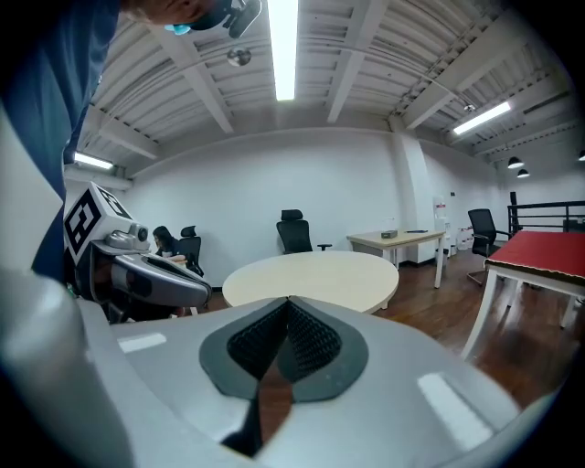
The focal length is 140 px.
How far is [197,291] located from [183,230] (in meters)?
2.352

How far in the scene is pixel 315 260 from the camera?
3.150 ft

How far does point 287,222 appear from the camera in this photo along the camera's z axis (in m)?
1.873

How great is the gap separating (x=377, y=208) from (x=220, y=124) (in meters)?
2.693

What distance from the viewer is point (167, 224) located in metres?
1.954

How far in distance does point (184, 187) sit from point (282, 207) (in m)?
1.728

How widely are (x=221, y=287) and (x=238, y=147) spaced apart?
2.270 meters

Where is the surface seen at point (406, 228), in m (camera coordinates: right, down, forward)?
(1.965, -0.034, 2.005)

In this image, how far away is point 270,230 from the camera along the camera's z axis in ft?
6.546

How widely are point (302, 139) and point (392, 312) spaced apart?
8.220ft

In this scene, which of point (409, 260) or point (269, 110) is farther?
point (409, 260)

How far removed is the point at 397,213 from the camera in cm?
200.8

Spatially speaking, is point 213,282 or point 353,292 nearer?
point 353,292

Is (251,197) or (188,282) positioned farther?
(251,197)

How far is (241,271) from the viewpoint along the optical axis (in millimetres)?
833

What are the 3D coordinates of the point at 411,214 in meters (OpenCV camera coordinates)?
(1.956, -0.258, 1.857)

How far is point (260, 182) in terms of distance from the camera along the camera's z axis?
6.401ft

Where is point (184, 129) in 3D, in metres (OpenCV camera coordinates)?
(-1.854, -1.720, 1.675)

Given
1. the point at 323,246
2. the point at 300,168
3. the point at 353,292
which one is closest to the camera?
the point at 353,292

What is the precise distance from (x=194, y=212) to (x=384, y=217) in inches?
121.38

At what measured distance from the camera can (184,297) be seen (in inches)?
3.94

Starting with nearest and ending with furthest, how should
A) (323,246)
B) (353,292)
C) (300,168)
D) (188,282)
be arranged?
(188,282) → (353,292) → (323,246) → (300,168)

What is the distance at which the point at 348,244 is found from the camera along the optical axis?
2.020 metres
